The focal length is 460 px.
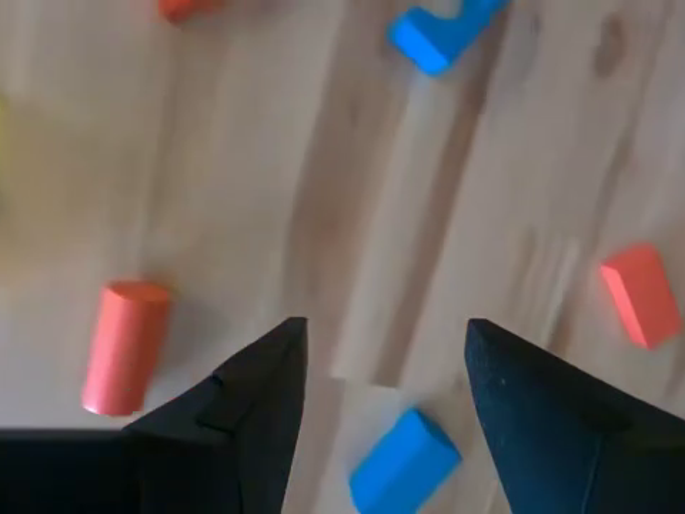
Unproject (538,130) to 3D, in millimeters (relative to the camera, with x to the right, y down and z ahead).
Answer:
(111, -71, 258)

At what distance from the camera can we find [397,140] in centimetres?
24.6

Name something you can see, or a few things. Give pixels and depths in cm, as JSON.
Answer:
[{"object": "red cylinder", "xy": [126, 347], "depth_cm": 21.6}, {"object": "blue block", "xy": [403, 457], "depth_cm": 25.2}]

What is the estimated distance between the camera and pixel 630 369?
0.30 metres

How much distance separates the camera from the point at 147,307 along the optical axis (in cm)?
21.6

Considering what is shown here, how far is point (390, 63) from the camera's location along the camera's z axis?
0.24 meters

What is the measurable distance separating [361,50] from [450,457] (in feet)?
0.74

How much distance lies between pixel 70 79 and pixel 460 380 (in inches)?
10.23

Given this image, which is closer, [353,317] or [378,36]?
[378,36]

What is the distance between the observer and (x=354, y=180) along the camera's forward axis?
0.25 m

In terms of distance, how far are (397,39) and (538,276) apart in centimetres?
15.7

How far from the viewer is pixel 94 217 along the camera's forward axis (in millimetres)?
228

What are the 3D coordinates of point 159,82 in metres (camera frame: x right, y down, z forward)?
(-0.087, -0.083, 0.222)

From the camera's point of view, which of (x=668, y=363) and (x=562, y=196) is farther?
(x=668, y=363)

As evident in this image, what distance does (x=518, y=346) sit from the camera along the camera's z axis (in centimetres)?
8.8

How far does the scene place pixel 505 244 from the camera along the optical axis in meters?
0.27

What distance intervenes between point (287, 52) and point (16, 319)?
18.8 cm
